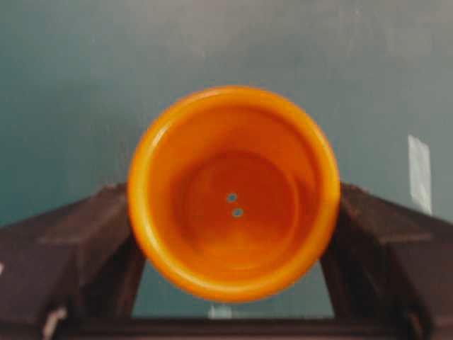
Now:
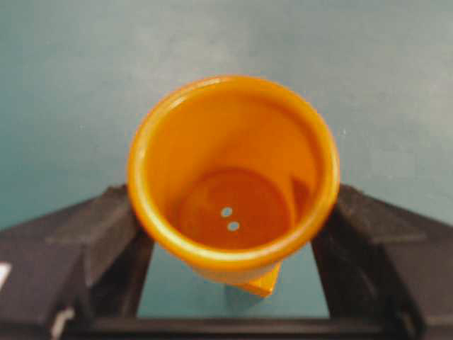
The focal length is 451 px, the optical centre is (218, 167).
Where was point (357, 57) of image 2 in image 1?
out of view
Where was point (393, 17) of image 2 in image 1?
out of view
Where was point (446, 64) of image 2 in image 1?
out of view
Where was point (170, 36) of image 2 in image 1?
out of view
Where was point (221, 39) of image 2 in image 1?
out of view
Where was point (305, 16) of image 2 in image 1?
out of view
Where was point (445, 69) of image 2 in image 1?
out of view
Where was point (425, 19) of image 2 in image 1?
out of view
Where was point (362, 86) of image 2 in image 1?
out of view
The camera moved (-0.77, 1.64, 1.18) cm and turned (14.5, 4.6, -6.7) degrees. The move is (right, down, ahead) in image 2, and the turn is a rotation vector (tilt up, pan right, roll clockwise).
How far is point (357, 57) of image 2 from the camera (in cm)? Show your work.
Same point in image 1: out of view, so can't triangulate
Depth: about 31.1 cm
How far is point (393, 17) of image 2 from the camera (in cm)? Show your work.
Same point in image 1: out of view, so can't triangulate
Depth: about 32.7 cm
